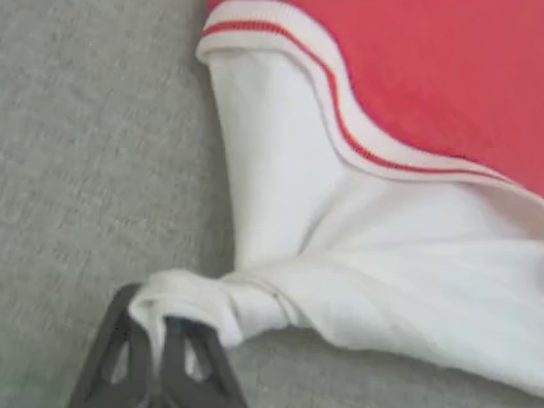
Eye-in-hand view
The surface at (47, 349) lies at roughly 11.0 centimetres from the camera.
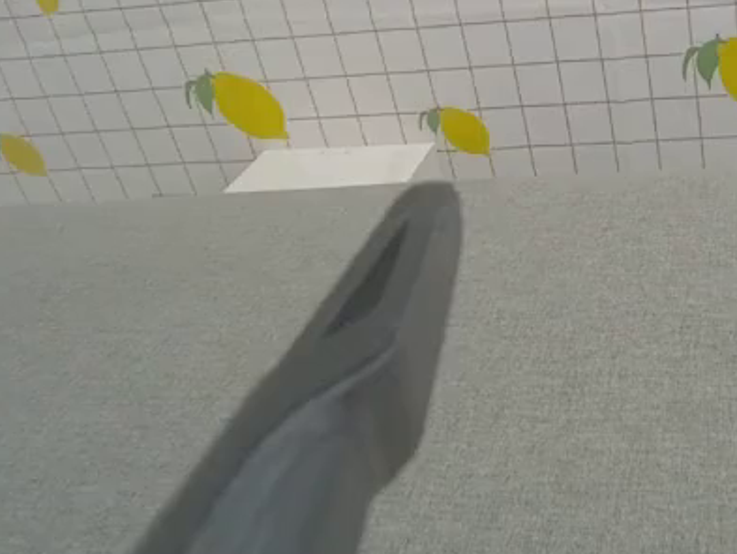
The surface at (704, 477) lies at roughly 28.3 centimetres from the camera.
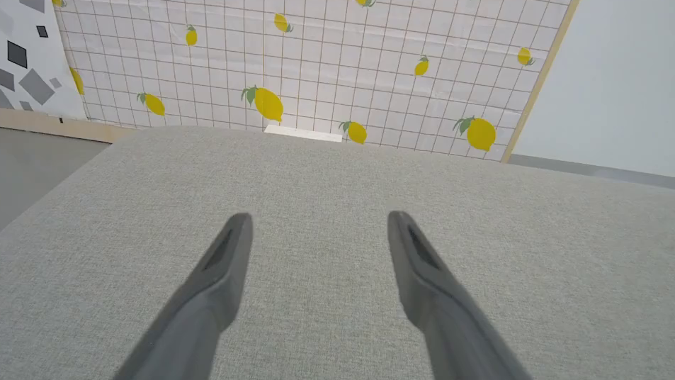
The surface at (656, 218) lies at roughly 41.4 centimetres from the camera.
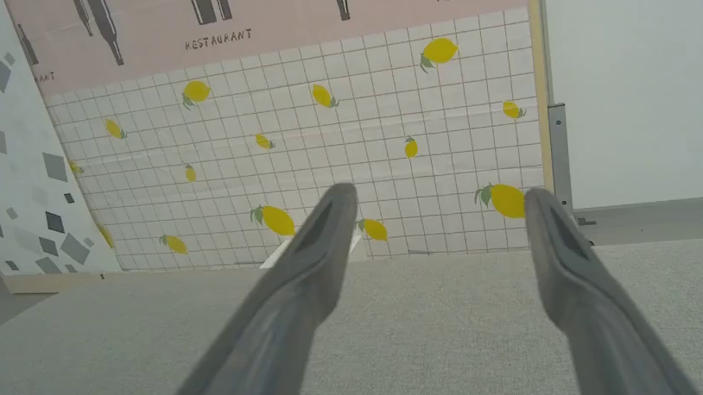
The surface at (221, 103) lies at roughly 105.6 centimetres from the camera.
